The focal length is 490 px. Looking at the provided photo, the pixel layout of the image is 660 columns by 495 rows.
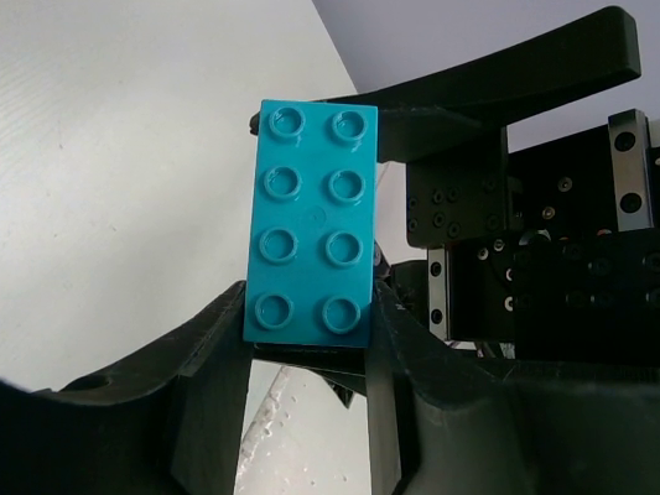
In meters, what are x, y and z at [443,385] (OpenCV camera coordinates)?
(0.017, 0.021, 0.074)

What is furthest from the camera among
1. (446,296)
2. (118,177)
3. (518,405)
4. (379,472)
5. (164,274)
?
(164,274)

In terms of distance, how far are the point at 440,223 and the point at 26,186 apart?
27.1 cm

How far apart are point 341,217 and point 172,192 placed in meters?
0.311

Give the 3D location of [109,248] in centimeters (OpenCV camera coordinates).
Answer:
(-16.3, 0.0, 35.5)

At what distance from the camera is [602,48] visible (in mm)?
140

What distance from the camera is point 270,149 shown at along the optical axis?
0.128 metres

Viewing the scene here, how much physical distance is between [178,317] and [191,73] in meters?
0.217

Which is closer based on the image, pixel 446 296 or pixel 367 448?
pixel 446 296

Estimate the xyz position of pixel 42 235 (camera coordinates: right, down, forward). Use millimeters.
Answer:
(-191, -8, 317)

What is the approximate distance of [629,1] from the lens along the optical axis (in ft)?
1.701

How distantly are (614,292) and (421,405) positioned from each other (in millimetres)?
114

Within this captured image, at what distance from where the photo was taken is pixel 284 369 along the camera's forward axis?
501 mm

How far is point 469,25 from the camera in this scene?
596 mm

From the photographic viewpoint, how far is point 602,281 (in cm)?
14.6

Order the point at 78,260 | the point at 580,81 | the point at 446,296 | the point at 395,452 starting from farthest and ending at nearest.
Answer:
the point at 78,260, the point at 446,296, the point at 580,81, the point at 395,452

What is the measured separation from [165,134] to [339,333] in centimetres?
33.6

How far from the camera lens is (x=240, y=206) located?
1.535 ft

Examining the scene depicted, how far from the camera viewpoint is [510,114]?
0.156 meters

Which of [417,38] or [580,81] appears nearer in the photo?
[580,81]

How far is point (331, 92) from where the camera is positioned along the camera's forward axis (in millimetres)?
611

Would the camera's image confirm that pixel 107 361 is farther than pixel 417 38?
No
